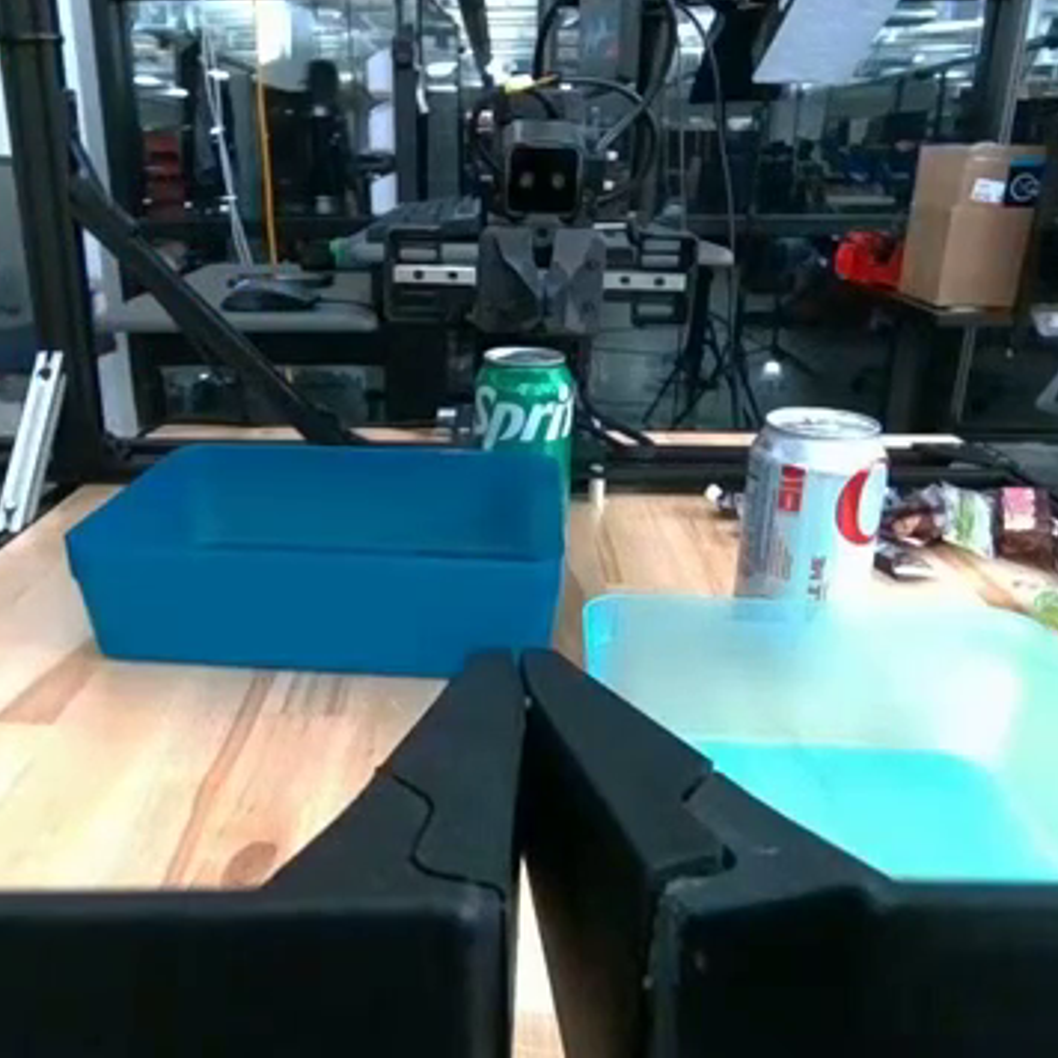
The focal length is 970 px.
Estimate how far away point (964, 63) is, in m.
2.877
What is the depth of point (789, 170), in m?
3.109
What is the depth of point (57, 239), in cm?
70.9
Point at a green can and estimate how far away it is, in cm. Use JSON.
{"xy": [524, 411], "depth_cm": 62.3}
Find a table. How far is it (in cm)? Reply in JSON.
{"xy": [268, 768], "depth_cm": 41.2}
